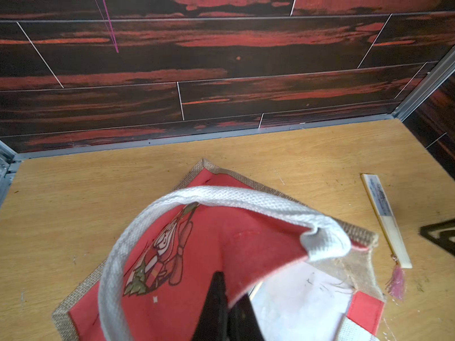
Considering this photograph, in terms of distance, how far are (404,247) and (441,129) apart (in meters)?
0.39

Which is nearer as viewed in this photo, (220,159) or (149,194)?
(149,194)

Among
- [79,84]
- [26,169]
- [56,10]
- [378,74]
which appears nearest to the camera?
[56,10]

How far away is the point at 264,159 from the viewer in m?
0.51

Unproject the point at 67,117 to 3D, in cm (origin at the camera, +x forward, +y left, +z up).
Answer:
(42.7, 36.2, 11.2)

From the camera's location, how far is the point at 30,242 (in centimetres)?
36.4

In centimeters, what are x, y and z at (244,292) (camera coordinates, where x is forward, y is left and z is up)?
(7.3, -0.6, -4.4)

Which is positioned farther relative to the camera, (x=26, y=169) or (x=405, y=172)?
(x=405, y=172)

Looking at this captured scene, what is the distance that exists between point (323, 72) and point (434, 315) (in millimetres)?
509

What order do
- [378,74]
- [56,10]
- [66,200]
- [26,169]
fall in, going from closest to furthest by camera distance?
1. [56,10]
2. [66,200]
3. [26,169]
4. [378,74]

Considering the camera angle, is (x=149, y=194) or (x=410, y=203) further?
(x=410, y=203)

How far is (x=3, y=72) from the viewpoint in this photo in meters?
0.33

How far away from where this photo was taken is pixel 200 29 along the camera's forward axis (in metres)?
0.34

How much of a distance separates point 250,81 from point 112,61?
0.29 metres

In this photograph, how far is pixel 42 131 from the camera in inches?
17.55

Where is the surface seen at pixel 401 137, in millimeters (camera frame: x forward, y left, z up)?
(588, -524, 93)

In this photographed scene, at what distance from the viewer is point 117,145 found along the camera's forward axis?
50.2cm

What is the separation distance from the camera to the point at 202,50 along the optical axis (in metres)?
0.37

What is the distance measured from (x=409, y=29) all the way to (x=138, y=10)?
558mm

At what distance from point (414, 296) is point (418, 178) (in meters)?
0.29

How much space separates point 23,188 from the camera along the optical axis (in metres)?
0.42

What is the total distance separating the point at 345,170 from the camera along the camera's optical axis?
50.8 cm

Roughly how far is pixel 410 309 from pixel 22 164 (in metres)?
0.87
